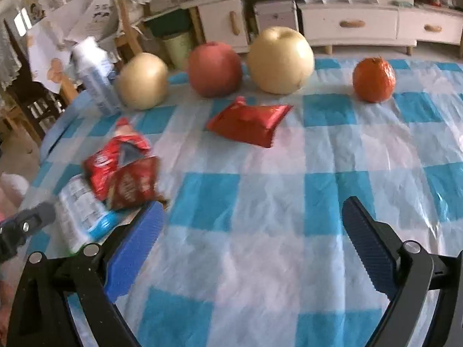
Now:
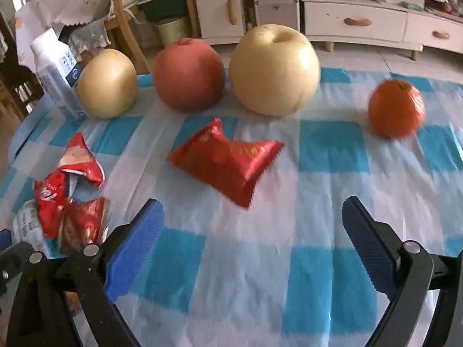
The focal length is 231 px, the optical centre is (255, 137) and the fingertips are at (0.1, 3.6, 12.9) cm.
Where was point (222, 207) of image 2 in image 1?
[250, 155]
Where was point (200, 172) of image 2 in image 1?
[232, 132]
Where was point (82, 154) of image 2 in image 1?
[130, 131]
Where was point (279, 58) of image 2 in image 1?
[283, 50]
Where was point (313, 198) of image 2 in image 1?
[317, 142]
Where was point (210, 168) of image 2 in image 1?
[240, 127]
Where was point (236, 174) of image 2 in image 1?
[260, 127]
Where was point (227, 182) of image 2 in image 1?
[253, 134]
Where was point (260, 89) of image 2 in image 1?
[271, 74]
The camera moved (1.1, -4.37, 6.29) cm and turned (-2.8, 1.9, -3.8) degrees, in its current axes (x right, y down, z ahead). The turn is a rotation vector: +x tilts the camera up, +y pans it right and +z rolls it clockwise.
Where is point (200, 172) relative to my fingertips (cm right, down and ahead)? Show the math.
In image 1: (232, 132)
Lens distortion: small
With the camera's turn undone = (232, 132) rotated by (2.8, -1.9, 3.8) degrees = (225, 119)
Shift in y = 119 - 172 = -53 px
Pixels from centre = 119 - 137 = -18 px
Depth = (focal length × move down - pixels from centre × move ahead) / shift = (231 × (-4.37) - (-18) × 6.29) / (-53) = (-1009.47 - (-113.22)) / (-53) = -896.25 / (-53) = 16.9 cm
Right of the camera = (x - centre x) × depth / focal length = (200 - 255) × 16.9 / 231 = -4.0 cm
Down from the camera = (y - centre y) × depth / focal length = (172 - 137) × 16.9 / 231 = 2.6 cm
From the fingertips = (right, down, depth) - fingertips = (-4.0, 2.6, 16.9) - (0.1, 3.6, 12.9) = (-4.1, -1.0, 4.0) cm
Between the fingers? no
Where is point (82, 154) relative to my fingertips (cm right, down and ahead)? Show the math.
In image 1: (130, 131)
Lens distortion: too large to triangulate
Depth ≈ 16.3 cm
Right of the camera ≈ -15.4 cm
Down from the camera ≈ 1.6 cm
From the fingertips = (right, down, depth) - fingertips = (-15.4, 1.6, 16.3) - (0.1, 3.6, 12.9) = (-15.5, -2.0, 3.4) cm
Between the fingers? no
